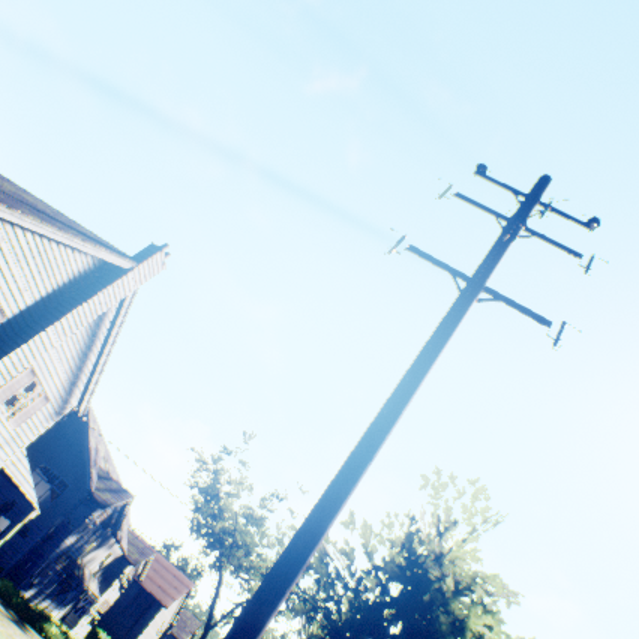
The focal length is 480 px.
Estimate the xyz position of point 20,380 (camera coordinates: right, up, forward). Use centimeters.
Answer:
(-1054, -216, 1614)

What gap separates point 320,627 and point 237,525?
37.8m

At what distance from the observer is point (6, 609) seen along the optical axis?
79.7 feet

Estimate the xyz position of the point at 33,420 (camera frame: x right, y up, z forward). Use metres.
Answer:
(-11.13, -3.96, 17.82)

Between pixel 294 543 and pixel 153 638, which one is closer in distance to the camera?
pixel 294 543

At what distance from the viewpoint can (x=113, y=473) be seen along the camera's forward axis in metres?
41.7

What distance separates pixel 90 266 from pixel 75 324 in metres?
2.12

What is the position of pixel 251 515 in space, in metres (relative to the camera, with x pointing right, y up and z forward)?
(-5.61, -15.87, 37.87)

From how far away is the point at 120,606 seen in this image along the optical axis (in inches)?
1996

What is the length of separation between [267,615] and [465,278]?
15.3 ft

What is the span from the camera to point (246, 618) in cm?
330

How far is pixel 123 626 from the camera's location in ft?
163

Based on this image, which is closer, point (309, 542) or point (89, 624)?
point (309, 542)

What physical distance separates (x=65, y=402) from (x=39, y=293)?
591cm

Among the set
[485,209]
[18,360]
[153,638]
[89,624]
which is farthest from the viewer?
[153,638]

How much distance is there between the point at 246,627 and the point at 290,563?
1.73 feet

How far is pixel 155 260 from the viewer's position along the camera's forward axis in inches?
728

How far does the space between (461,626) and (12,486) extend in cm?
2344

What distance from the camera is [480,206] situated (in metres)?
7.60

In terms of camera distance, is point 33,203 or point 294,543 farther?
point 33,203

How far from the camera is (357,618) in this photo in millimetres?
5712

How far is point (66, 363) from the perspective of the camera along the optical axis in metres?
17.9

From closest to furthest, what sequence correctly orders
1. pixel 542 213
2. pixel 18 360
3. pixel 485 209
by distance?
pixel 542 213, pixel 485 209, pixel 18 360
